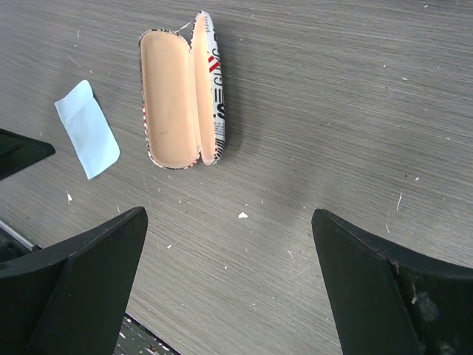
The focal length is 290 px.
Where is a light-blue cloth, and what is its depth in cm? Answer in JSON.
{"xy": [81, 115], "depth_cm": 42.2}
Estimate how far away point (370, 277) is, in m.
0.088
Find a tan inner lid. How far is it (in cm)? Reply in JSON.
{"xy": [176, 88], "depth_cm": 32.8}
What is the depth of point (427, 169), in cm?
25.2
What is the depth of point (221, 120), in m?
0.282
